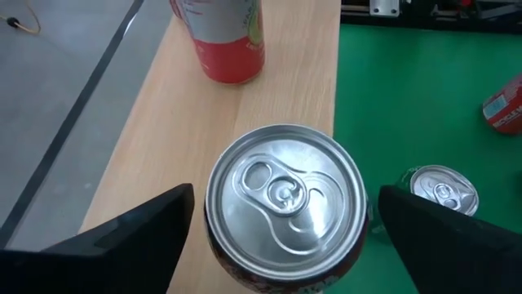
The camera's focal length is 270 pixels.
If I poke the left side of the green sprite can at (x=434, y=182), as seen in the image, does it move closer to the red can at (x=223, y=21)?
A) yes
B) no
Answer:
B) no
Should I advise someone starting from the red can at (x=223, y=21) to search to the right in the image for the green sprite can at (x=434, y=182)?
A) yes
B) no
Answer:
A) yes
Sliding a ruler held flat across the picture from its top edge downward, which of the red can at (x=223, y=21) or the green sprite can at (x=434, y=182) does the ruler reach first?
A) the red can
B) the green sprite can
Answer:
A) the red can
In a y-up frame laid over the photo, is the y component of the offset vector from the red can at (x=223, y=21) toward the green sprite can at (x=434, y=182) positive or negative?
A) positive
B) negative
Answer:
B) negative
